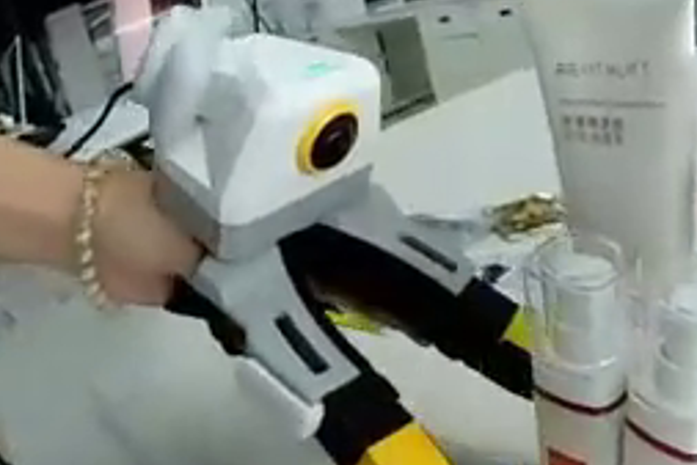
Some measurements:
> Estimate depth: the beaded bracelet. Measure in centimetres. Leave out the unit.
22.4
